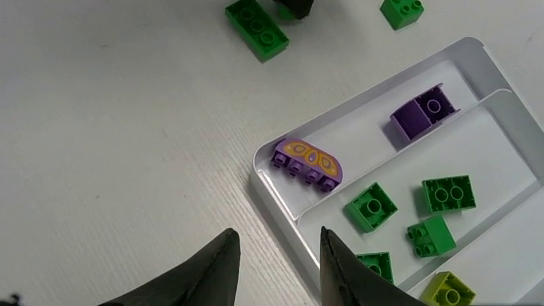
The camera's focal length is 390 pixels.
measured fingertip distance to the white tray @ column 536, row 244 ... 0.35 meters
measured fingertip distance to the green two-by-four brick @ column 265, row 38 ... 0.29 meters
